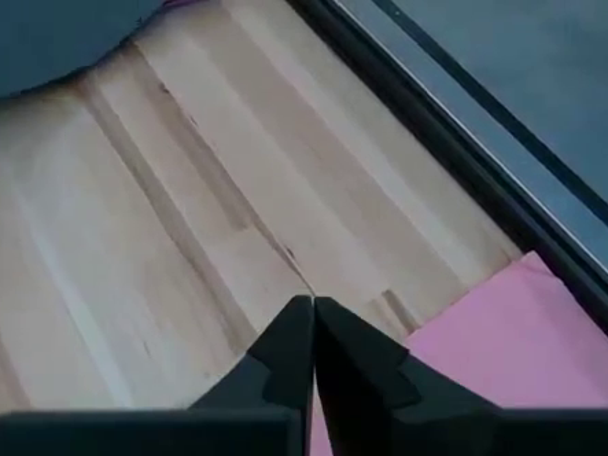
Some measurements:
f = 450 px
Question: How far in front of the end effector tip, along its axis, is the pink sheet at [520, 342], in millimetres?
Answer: 140 mm.

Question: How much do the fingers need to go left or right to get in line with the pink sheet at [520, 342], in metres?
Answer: 0.145 m right.

